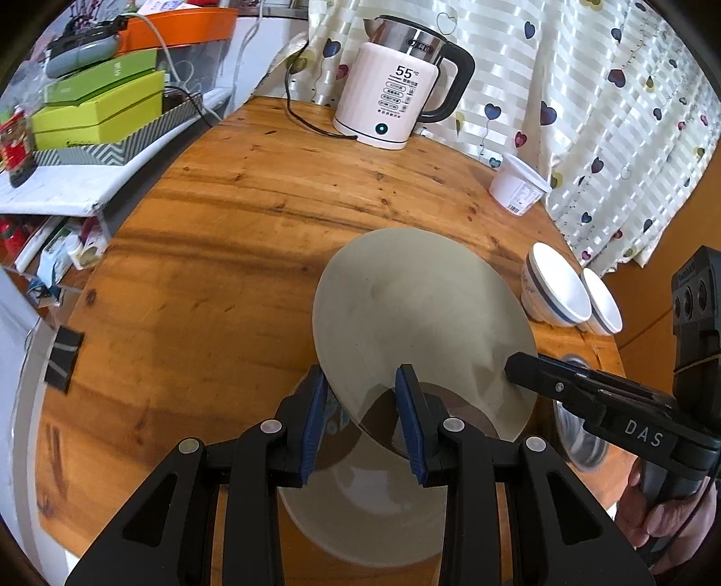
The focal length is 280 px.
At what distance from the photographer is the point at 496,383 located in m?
0.155

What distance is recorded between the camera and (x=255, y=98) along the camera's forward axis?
442 millimetres

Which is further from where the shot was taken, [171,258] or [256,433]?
[171,258]

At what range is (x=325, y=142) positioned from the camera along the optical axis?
0.377 meters

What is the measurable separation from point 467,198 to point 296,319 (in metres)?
0.362

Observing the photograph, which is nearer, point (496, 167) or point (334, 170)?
point (334, 170)

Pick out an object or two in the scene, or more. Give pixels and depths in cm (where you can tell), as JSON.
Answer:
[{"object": "white electric kettle", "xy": [392, 94], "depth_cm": 34.2}, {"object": "pale grey-green plate", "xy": [419, 324], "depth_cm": 16.1}, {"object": "white lidded tub", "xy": [518, 185], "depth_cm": 40.4}, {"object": "round wooden table", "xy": [253, 234], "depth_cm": 23.1}, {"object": "heart-patterned curtain", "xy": [609, 112]}]

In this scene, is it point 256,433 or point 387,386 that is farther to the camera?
point 387,386

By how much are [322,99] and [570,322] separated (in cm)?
61.5

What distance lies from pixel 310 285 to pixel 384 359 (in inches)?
4.26

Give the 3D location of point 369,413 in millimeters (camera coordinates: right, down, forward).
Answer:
(5, 47, 111)

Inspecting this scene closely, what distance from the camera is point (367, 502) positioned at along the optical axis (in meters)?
0.110

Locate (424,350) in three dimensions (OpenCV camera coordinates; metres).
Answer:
(0.038, 0.028, 0.153)

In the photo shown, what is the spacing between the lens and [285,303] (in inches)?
8.03

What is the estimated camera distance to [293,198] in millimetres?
275

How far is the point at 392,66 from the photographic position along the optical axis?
0.992ft

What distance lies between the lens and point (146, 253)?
185mm

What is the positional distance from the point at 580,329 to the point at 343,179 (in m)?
0.410
